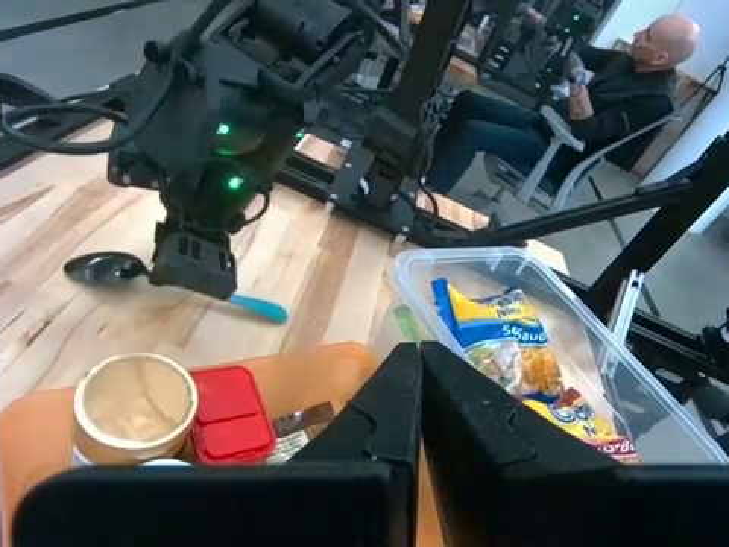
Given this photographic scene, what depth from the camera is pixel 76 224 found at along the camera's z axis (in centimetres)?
48.9

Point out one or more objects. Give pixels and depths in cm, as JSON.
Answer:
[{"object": "red box", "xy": [228, 417], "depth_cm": 30.1}]

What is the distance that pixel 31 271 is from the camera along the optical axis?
0.428 meters

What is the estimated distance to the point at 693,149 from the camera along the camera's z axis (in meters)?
3.889

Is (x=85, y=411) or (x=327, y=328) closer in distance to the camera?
(x=85, y=411)

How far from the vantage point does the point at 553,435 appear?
64mm

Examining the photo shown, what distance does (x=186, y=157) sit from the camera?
0.987 ft

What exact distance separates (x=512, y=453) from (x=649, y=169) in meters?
4.920

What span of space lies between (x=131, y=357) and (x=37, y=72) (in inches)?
101.98

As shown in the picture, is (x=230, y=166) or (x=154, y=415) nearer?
(x=154, y=415)

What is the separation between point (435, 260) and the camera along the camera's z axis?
1.329ft

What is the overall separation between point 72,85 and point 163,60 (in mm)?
2455

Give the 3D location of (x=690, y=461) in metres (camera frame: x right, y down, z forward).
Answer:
(0.250, 0.144, 0.364)

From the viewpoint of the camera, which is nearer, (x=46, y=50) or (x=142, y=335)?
(x=142, y=335)

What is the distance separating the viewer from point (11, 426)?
26.8 centimetres

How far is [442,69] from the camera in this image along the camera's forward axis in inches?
21.82

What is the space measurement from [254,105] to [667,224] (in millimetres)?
562

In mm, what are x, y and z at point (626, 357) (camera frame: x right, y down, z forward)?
(224, 72, 411)
